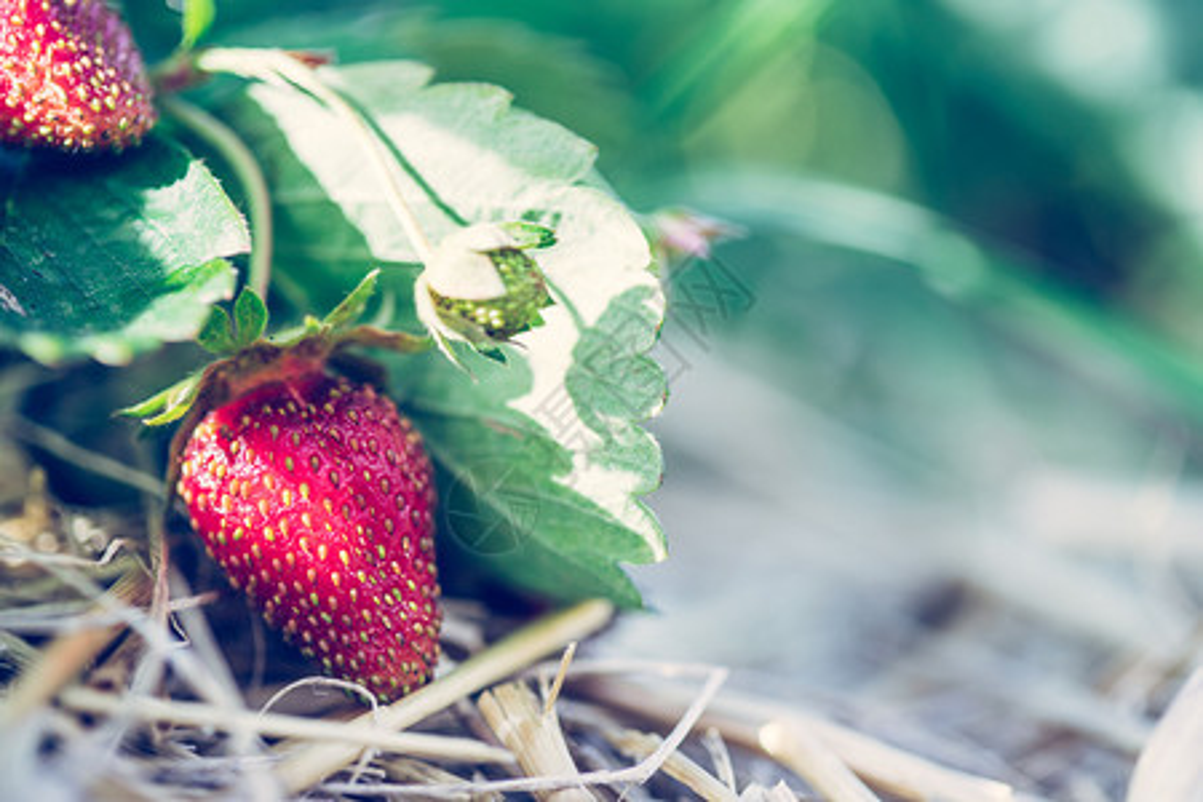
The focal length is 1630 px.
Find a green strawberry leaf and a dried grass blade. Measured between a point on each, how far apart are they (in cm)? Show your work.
Green strawberry leaf: pixel (544, 383), depth ≈ 16.9 cm
Dried grass blade: pixel (453, 688), depth ≈ 16.9 cm
Offset in the image plane ≈ 3.3 cm
Depth offset = 16.9 - 16.9 = 0.0 cm
Distance = sqrt(offset in the image plane^2 + depth offset^2) = sqrt(3.3^2 + 0.0^2) = 3.3 cm
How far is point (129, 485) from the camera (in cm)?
18.7
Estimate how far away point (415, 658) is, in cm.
16.5
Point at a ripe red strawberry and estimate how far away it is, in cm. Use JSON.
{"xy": [324, 522], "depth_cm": 16.2}
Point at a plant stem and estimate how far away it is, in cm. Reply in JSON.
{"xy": [335, 105], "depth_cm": 16.6}
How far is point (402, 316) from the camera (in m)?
0.17
